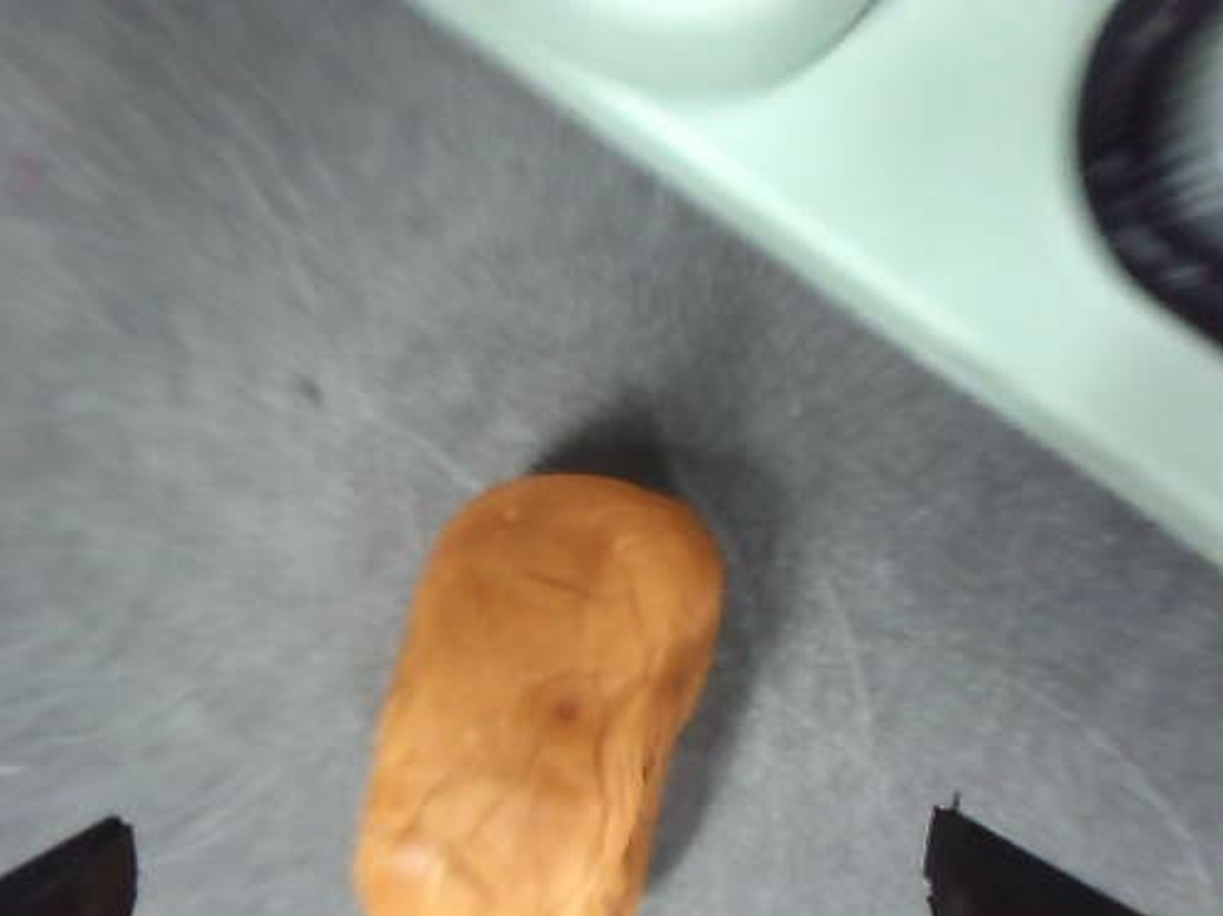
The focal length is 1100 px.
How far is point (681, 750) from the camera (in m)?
0.21
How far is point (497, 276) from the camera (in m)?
0.20
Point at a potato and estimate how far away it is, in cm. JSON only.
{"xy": [541, 740], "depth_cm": 16.3}
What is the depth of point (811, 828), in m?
0.21
